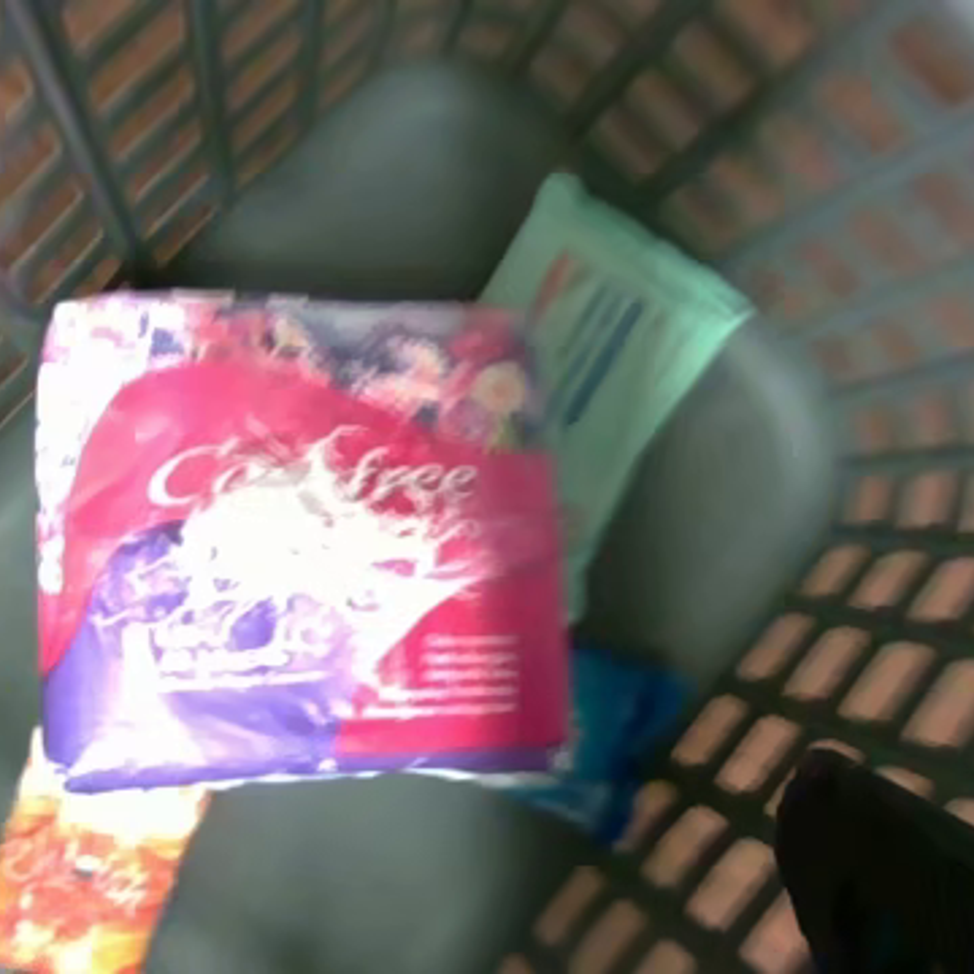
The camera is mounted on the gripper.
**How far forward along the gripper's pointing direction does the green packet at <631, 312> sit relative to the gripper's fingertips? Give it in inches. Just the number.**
8.3

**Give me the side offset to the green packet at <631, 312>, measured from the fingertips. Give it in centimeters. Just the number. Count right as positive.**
+8.8

